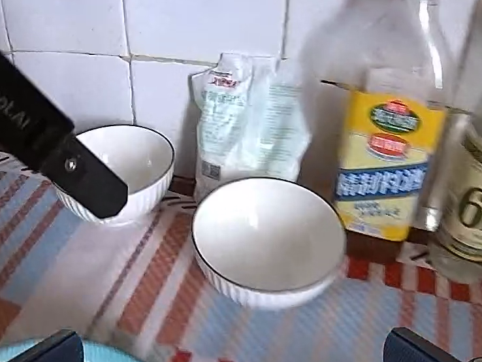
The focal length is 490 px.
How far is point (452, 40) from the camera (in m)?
0.339
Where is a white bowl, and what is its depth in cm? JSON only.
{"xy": [266, 239], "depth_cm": 40.6}
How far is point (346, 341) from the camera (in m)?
0.364
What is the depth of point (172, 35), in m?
0.413
